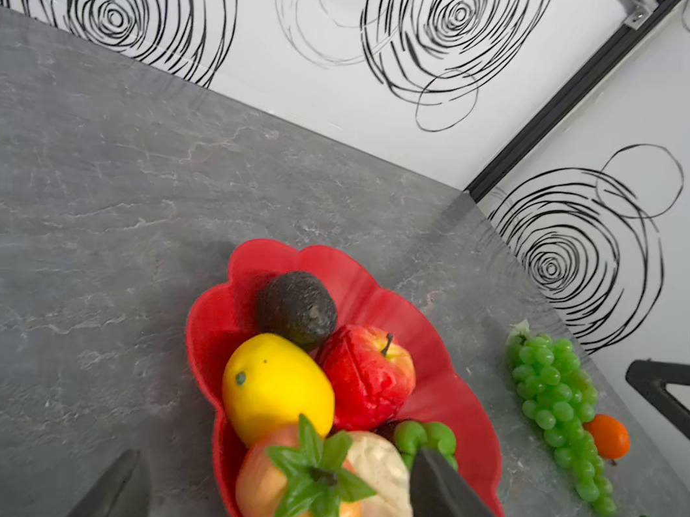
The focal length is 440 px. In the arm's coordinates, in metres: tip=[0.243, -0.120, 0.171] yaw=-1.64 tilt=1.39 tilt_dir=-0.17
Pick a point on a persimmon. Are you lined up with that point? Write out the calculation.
Persimmon: at (299, 504)
Where the gripper would land if lowered vertically: below the image
Error right in the image ≈ 0.060 m
Error up in the image ≈ 0.031 m
Image right, in the arm's axes = (cos(yaw), sin(yaw)) = (cos(-1.64), sin(-1.64)) = (-0.069, -0.998)
Image up, in the arm's axes = (-sin(yaw), cos(yaw)) = (0.998, -0.069)
Move = error right · image right + error up · image up = 0.060 · (-0.069, -0.998) + 0.031 · (0.998, -0.069) = (0.027, -0.062) m
New position = tip + move = (0.243, -0.120) + (0.027, -0.062) = (0.270, -0.182) m
Length of the move = √(0.027² + (-0.062)²) = 0.068 m
Lined up (within 0.02 m)? 0.068 ≥ 0.02, so no
